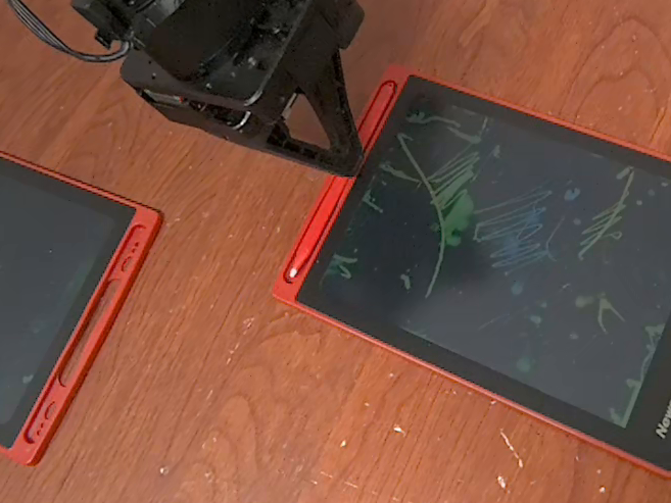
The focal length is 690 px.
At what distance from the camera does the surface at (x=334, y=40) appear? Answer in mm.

approx. 307 mm

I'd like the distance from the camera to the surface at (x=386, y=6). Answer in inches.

approx. 16.4 in

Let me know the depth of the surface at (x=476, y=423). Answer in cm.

approx. 31.1 cm

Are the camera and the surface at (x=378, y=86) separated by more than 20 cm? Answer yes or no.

yes

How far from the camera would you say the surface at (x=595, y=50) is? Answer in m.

approx. 0.365 m

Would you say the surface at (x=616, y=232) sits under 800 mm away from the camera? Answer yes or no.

yes

